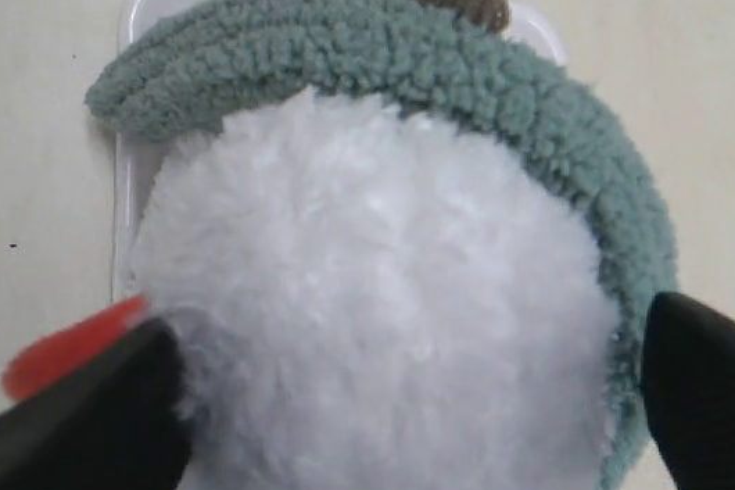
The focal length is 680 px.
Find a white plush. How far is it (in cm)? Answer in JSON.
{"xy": [390, 314], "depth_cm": 10.2}
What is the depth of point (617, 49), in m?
0.354
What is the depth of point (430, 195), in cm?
10.6
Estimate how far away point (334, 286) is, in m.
0.102
